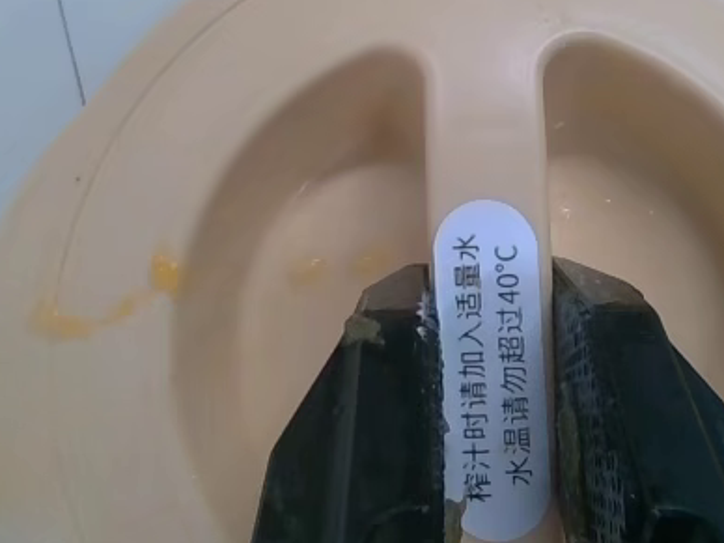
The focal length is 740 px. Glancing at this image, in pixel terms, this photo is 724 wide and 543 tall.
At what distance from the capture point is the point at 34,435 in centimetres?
10.6

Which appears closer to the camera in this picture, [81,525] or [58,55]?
[81,525]

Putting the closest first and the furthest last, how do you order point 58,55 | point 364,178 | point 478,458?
1. point 478,458
2. point 364,178
3. point 58,55

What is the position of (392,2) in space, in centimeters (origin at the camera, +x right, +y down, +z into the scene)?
(0.5, -4.1, 10.8)

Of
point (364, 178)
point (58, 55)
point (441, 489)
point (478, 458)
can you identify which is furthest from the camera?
point (58, 55)

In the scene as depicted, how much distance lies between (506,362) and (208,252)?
0.158 ft

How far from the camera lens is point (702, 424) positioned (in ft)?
0.215

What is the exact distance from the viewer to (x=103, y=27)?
0.411 metres

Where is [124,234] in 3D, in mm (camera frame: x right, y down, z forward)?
(-34, -6, 108)

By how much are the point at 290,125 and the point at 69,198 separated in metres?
0.034

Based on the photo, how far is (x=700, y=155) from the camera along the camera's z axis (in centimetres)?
10.7

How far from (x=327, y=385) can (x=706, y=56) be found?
0.073 meters

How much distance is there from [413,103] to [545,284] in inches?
1.40

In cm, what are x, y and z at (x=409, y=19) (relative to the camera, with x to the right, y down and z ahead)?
(0.7, -3.7, 10.6)

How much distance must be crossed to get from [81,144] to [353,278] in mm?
46

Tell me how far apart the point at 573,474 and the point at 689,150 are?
0.056m

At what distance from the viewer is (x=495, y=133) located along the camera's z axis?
3.87 inches

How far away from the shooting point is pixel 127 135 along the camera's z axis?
0.363 ft

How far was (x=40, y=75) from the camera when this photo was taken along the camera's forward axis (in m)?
0.416

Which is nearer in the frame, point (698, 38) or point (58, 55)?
point (698, 38)

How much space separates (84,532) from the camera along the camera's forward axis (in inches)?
4.04

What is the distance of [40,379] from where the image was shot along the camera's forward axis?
0.107m

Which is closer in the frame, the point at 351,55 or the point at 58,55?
the point at 351,55
